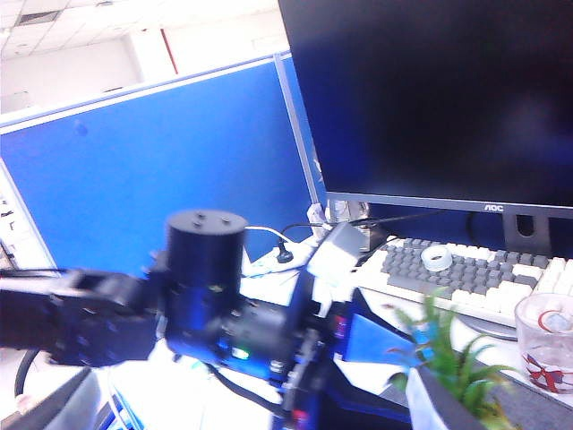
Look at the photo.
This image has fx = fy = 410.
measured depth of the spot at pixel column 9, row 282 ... 30.1 cm
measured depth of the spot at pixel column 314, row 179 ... 106.5 cm
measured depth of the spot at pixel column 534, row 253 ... 63.7 cm
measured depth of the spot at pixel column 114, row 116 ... 73.0 cm
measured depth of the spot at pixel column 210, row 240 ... 28.0 cm
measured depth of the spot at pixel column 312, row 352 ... 26.8 cm
